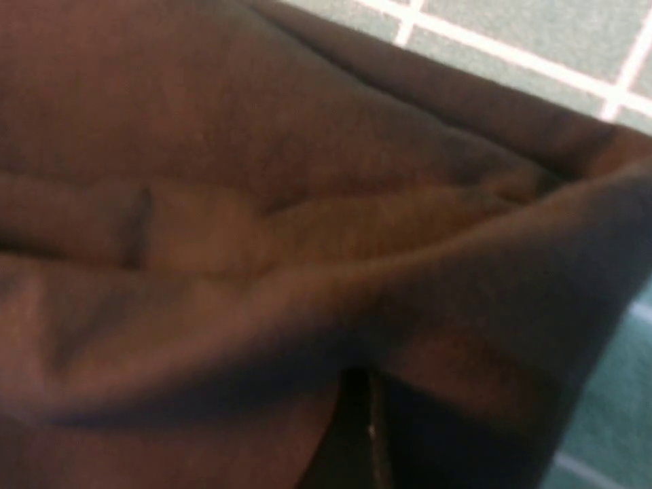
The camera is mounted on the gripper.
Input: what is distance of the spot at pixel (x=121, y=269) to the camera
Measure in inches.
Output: 6.1 in.
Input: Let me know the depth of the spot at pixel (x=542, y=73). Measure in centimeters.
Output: 14.0 cm.
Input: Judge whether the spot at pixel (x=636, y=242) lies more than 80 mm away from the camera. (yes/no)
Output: Yes.
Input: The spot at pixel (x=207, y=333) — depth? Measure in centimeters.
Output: 13.9 cm.
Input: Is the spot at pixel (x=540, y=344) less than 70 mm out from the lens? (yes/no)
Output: No.
